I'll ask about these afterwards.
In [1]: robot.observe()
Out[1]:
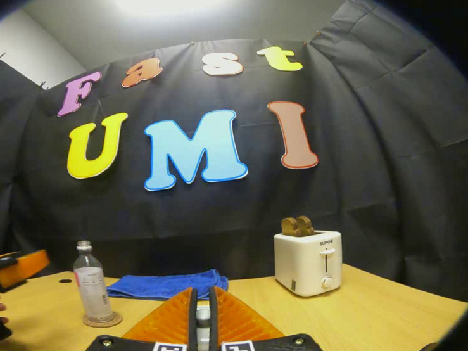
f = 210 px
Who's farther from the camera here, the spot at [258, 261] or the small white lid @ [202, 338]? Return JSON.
{"answer": "spot at [258, 261]"}
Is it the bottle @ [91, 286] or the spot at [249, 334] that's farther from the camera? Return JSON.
{"answer": "bottle @ [91, 286]"}
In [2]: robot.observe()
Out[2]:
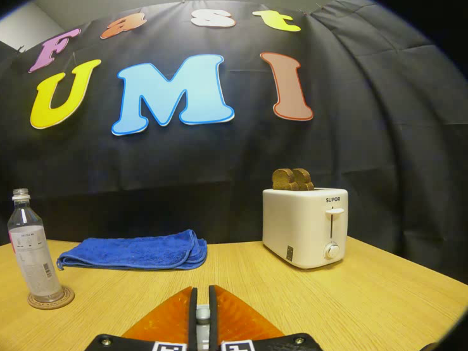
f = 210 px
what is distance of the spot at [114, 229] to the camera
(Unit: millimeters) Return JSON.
{"answer_mm": 479}
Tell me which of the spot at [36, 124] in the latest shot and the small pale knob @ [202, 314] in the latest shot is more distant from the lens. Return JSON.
{"answer": "spot at [36, 124] in the latest shot"}
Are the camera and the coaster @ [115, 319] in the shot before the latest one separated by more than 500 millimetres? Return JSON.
{"answer": false}
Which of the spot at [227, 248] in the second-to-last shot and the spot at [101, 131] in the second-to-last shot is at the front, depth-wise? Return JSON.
{"answer": "spot at [227, 248] in the second-to-last shot"}
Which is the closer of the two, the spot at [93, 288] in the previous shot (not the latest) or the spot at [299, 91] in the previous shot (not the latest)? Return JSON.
{"answer": "spot at [93, 288] in the previous shot (not the latest)"}
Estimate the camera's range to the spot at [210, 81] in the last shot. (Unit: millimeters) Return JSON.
{"answer_mm": 554}
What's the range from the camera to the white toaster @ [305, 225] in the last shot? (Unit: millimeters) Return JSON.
{"answer_mm": 333}
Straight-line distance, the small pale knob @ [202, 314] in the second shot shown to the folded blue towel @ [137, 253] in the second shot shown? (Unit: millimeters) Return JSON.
{"answer_mm": 372}
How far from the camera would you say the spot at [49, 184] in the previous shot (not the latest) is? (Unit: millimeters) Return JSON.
{"answer_mm": 596}
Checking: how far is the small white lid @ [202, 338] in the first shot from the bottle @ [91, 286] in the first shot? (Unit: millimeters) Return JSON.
{"answer_mm": 315}
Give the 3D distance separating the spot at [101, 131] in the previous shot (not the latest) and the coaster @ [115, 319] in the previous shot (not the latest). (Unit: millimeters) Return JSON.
{"answer_mm": 771}
